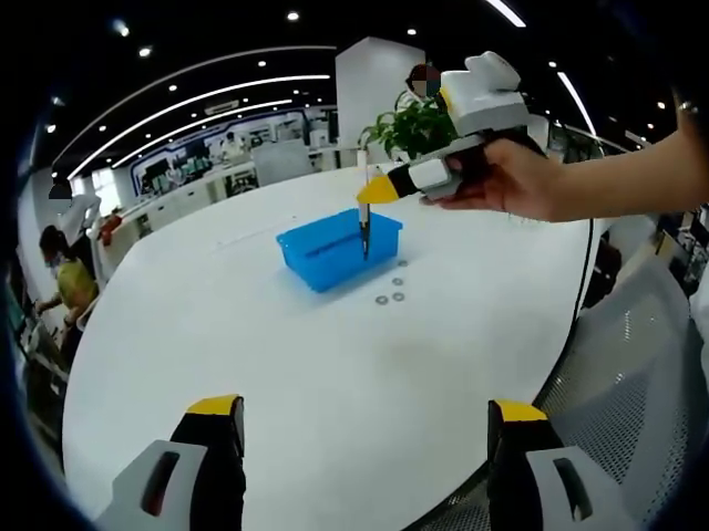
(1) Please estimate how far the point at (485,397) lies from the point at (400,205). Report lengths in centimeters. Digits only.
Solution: 51.1
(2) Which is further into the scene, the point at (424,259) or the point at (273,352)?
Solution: point at (424,259)
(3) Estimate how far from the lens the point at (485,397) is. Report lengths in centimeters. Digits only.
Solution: 17.9
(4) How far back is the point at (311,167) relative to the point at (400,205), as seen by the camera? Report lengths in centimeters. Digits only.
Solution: 105.5
